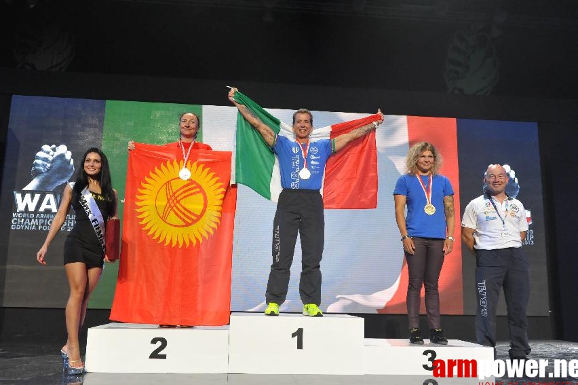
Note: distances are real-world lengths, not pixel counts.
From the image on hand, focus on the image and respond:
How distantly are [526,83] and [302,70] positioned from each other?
2.77 m

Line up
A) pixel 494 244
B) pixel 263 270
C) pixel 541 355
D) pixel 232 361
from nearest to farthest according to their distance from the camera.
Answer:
pixel 232 361
pixel 494 244
pixel 541 355
pixel 263 270

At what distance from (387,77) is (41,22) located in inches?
157

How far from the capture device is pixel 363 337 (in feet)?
9.56

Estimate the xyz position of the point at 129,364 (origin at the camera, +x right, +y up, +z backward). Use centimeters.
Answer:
(-93, -101, -286)

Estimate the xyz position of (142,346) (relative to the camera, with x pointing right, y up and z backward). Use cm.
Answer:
(-86, -91, -289)

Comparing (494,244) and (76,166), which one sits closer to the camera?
(494,244)

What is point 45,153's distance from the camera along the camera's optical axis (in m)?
5.26

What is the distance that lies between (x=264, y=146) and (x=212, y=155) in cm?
42

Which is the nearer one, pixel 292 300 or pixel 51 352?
pixel 51 352

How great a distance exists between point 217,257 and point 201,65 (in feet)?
10.2

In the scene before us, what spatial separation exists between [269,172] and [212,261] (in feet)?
2.50

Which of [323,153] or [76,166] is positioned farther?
[76,166]

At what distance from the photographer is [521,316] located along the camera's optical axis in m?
3.44

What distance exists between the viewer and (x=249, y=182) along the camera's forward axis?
3.45m

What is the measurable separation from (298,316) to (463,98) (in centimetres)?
386

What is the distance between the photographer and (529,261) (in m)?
5.48

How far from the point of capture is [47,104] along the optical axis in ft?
17.6

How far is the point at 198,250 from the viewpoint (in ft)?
10.4

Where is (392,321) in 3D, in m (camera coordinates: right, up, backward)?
(1.12, -1.39, -5.27)

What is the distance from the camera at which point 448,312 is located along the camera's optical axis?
5245 millimetres

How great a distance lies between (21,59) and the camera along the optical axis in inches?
216

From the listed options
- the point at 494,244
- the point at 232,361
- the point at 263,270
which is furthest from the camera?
the point at 263,270
